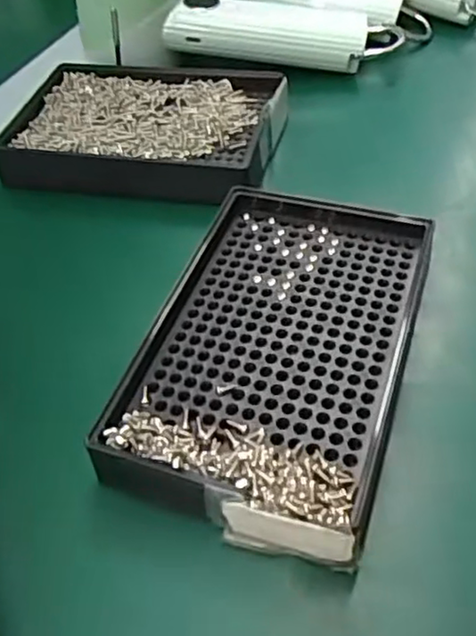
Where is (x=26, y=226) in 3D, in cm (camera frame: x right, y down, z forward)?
(-10.8, -4.7, 33.2)

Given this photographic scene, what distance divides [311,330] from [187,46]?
0.23m

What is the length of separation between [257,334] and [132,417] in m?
0.06

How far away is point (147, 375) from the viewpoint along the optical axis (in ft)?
0.79

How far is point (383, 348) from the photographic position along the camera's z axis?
240 mm

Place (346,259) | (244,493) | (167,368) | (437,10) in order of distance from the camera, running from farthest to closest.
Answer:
(437,10), (346,259), (167,368), (244,493)

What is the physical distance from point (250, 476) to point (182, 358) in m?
0.06

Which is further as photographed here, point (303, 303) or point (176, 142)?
point (176, 142)

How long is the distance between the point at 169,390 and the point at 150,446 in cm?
2.6

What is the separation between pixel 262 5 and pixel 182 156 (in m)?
0.14

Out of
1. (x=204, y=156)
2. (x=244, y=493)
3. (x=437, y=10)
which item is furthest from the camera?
(x=437, y=10)

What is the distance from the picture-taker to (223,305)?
0.26 metres

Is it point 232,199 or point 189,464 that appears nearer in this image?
point 189,464

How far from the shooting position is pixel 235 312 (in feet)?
0.84

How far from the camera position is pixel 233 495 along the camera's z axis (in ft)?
0.65

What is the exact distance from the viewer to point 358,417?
0.729ft

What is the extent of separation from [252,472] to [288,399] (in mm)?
34

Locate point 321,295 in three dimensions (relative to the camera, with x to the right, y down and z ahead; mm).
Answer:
(33, -9, 259)

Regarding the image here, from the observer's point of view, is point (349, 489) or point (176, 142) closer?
point (349, 489)

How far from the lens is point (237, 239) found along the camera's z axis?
0.936ft

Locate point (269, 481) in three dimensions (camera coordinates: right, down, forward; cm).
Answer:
(1.0, 4.9, 20.3)

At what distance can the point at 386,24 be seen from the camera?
397 millimetres

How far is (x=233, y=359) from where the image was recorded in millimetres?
242
